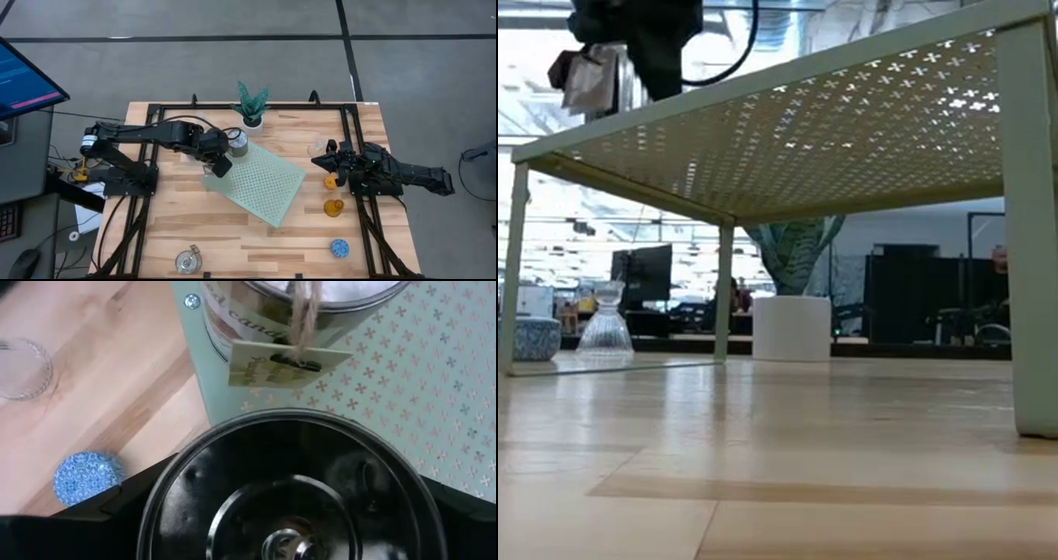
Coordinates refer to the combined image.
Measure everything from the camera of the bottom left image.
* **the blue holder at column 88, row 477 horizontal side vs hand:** Left.
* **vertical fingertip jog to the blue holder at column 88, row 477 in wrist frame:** Down by 82 mm.
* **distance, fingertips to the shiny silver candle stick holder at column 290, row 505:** 29 mm.
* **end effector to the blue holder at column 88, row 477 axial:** 120 mm.
